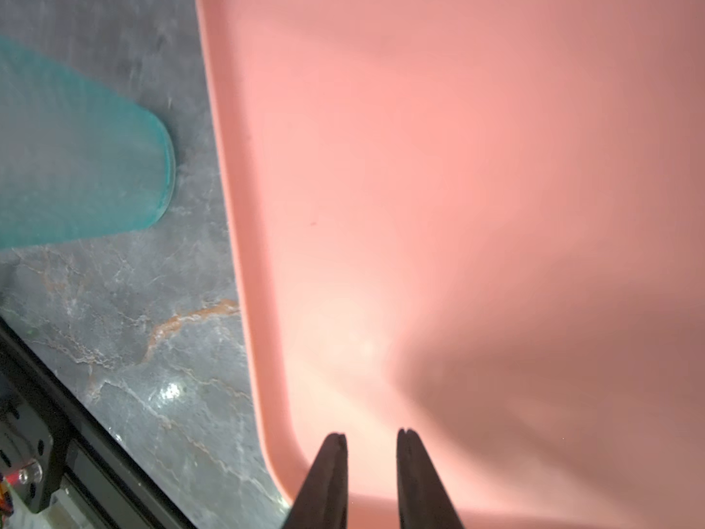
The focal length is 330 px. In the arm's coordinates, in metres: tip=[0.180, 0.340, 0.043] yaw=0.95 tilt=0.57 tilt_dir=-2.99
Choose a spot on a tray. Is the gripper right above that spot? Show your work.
Tray: at (533, 173)
Going straight down, the gripper lands at: (401, 396)
Offset right in the picture ≈ 0.043 m
Offset up in the picture ≈ 0.075 m
Picture right, in the arm's axes = (cos(yaw), sin(yaw)) = (cos(0.95), sin(0.95)) = (0.582, 0.813)
Picture up, in the arm's axes = (-sin(yaw), cos(yaw)) = (-0.813, 0.582)
Move = offset right · picture right + offset up · picture up = 0.043 · (0.582, 0.813) + 0.075 · (-0.813, 0.582) = (-0.036, 0.079) m
New position = tip + move = (0.180, 0.340) + (-0.036, 0.079) = (0.144, 0.419) m
Length of the move = √((-0.036)² + 0.079²) = 0.087 m
Lined up (within 0.02 m)? 0.087 ≥ 0.02, so no
